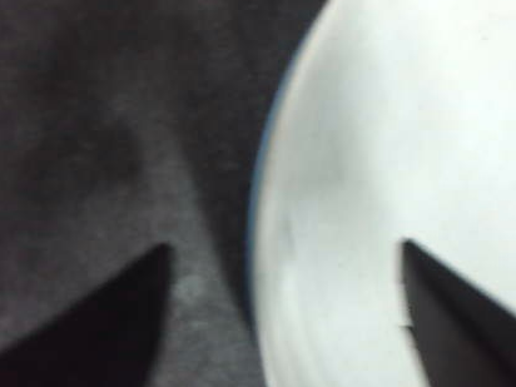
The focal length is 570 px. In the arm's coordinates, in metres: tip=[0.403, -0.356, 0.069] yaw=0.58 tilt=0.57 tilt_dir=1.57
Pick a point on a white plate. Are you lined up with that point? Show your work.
White plate: at (480, 133)
Where the gripper would land: (291, 257)
Error right in the picture ≈ 0.054 m
Error up in the picture ≈ 0.029 m
Picture right, in the arm's axes = (cos(yaw), sin(yaw)) = (cos(0.58), sin(0.58)) = (0.836, 0.548)
Picture up, in the arm's axes = (-sin(yaw), cos(yaw)) = (-0.548, 0.836)
Move = error right · picture right + error up · picture up = 0.054 · (0.836, 0.548) + 0.029 · (-0.548, 0.836) = (0.029, 0.054) m
Target = tip + move = (0.403, -0.356) + (0.029, 0.054) = (0.432, -0.302) m
Distance to move = √(0.029² + 0.054²) = 0.061 m
Lined up (within 0.02 m)? 0.061 ≥ 0.02, so no
